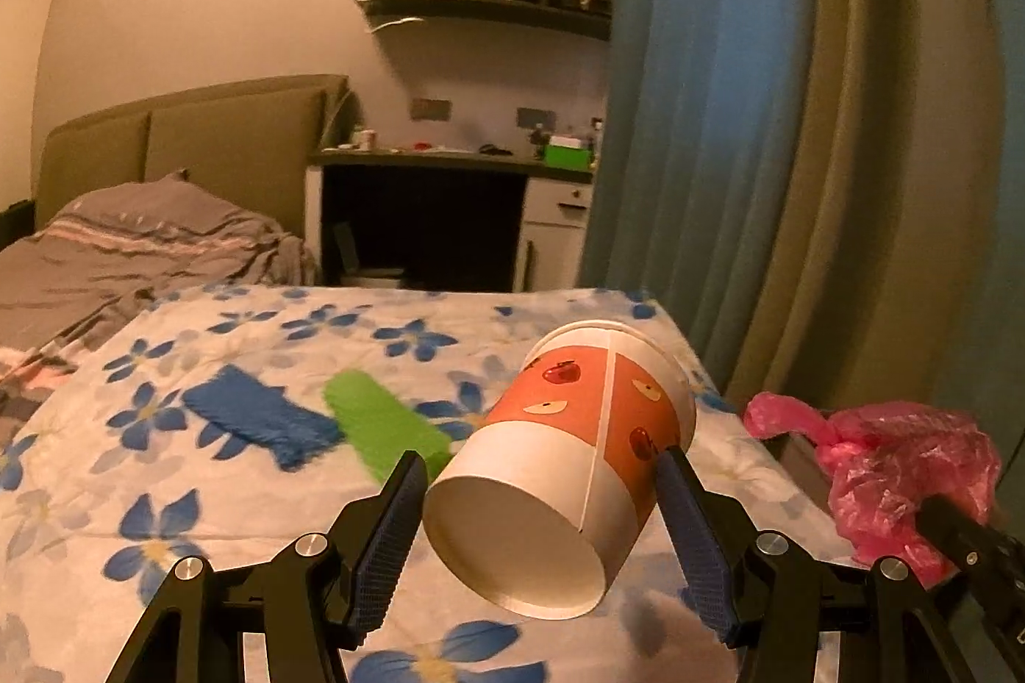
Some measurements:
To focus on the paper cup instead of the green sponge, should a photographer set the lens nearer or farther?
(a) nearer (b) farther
(a) nearer
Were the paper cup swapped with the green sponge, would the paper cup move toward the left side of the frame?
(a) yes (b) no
(a) yes
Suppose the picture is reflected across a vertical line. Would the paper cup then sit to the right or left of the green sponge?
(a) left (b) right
(a) left
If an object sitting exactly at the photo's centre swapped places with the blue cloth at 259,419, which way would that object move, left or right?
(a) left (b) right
(a) left
